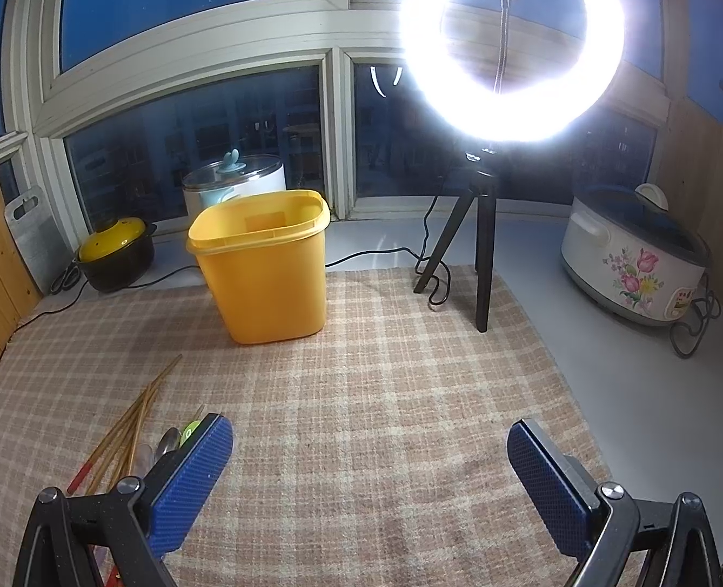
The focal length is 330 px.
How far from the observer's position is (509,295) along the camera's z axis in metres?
0.43

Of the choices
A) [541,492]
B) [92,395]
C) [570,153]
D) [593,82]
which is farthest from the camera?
[570,153]

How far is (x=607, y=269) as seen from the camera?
373 mm

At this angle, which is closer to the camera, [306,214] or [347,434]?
[347,434]

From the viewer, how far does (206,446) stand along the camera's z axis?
0.291 ft

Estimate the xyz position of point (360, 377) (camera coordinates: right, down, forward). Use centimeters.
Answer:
(-0.1, 8.5, 33.0)

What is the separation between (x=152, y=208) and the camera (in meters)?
0.65

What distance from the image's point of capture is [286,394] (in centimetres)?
31.2

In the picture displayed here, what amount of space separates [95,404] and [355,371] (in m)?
0.32

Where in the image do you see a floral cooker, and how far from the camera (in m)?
(635,269), 0.334 m

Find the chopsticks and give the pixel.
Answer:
(122,436)

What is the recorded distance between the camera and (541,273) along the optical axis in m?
0.49

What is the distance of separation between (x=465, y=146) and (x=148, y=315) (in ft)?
1.57

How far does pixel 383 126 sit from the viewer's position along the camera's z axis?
1.973 feet

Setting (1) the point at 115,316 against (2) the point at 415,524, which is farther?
(1) the point at 115,316

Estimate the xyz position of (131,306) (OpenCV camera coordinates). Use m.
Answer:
(-0.367, 0.013, 0.439)

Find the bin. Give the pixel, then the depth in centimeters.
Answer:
[262,269], 30.5 centimeters

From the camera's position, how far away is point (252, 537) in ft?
0.64

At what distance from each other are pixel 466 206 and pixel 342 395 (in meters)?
0.25

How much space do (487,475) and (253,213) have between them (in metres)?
0.37

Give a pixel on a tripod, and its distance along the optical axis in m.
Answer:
(479, 247), 0.356 m
